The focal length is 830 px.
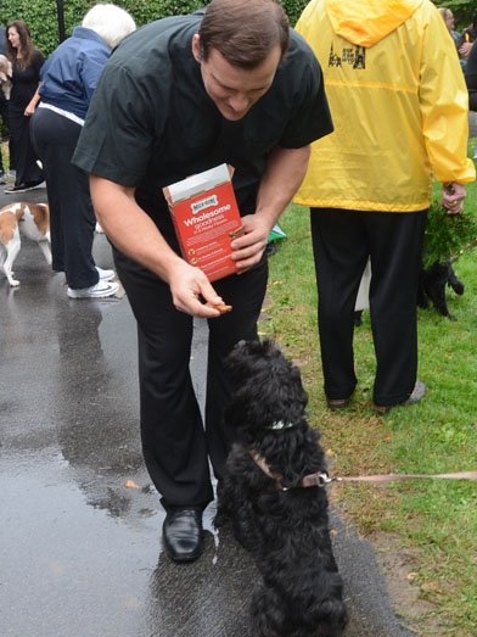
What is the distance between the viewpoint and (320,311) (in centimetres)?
453

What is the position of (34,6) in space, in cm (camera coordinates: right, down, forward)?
(-405, -619, 1666)

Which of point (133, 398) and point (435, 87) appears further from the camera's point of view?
point (133, 398)

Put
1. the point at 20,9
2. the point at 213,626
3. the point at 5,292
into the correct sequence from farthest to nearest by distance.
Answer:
the point at 20,9 → the point at 5,292 → the point at 213,626

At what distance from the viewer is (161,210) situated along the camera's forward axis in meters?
3.05

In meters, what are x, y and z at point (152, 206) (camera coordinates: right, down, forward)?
(-0.31, -0.41, 3.05)

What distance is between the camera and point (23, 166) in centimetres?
1179

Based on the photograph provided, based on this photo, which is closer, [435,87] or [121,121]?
[121,121]

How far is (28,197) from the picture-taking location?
11.3 m

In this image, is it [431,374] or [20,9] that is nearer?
[431,374]

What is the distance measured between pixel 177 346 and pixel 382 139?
5.32 feet

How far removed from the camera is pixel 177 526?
11.3 feet

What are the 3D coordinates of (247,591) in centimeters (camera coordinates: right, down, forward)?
(4, 105, 317)

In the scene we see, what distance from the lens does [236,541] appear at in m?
3.50

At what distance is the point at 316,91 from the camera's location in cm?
299

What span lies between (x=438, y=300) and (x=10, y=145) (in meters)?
8.97

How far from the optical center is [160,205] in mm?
3034

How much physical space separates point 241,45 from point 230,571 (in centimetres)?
202

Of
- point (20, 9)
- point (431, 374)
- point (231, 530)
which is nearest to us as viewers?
point (231, 530)

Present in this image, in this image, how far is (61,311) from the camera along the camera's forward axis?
6838mm

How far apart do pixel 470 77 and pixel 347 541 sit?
3299 millimetres

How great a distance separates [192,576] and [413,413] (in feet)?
5.56

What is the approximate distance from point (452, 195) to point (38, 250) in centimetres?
555
